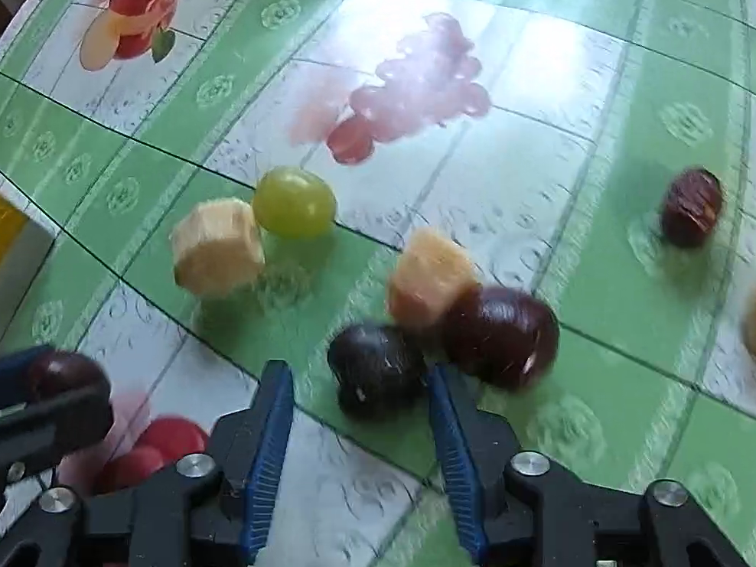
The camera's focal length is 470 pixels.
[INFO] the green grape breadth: 0.03 metres
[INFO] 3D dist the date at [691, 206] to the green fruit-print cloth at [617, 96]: 0.06 metres
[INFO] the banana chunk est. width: 0.03 metres
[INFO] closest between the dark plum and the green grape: The dark plum
